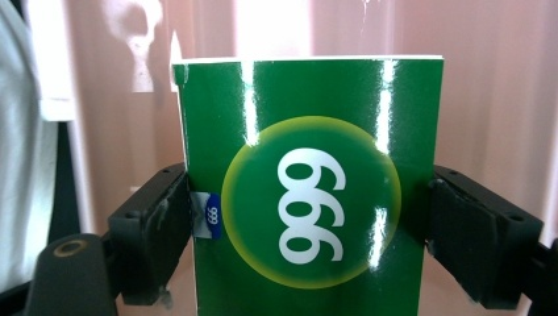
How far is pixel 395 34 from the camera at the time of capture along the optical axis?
211mm

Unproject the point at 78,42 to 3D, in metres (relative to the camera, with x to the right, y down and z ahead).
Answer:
(-0.154, -0.088, 0.218)

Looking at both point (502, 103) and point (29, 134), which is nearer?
point (502, 103)

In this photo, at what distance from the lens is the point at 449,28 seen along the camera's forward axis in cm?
21.0

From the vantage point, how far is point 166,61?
0.22 meters

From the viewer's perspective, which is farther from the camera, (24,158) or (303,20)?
(24,158)

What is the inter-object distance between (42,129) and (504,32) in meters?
0.40

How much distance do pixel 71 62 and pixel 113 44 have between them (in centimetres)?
3.9

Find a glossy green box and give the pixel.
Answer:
[309,191]

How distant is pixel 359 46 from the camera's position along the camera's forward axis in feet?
0.70

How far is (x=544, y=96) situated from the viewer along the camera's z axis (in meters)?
0.22

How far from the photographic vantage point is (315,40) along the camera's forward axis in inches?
8.34

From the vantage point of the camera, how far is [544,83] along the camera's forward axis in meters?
0.21

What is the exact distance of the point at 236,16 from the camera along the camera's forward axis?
20.9 centimetres

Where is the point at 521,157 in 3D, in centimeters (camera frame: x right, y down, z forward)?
(19.4, 0.0, 22.6)

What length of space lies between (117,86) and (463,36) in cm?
26.7

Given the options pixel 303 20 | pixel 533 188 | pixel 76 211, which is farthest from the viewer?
pixel 76 211

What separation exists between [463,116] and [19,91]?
0.38m
